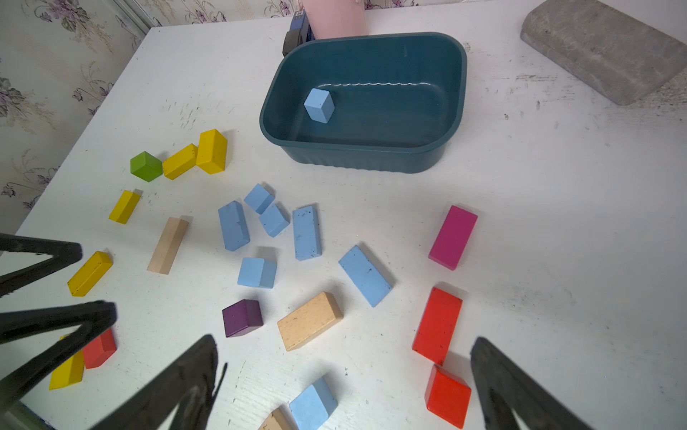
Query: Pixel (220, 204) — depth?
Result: around 36.6 centimetres
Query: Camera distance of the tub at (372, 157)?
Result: around 27.4 centimetres
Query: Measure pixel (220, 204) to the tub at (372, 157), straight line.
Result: around 24.3 centimetres
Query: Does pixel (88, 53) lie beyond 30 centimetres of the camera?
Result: yes
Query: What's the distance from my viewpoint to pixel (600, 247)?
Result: around 23.7 centimetres
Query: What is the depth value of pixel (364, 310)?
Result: around 26.7 centimetres
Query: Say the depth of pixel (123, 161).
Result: around 45.4 centimetres
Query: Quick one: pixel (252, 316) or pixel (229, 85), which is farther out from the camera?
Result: pixel (229, 85)
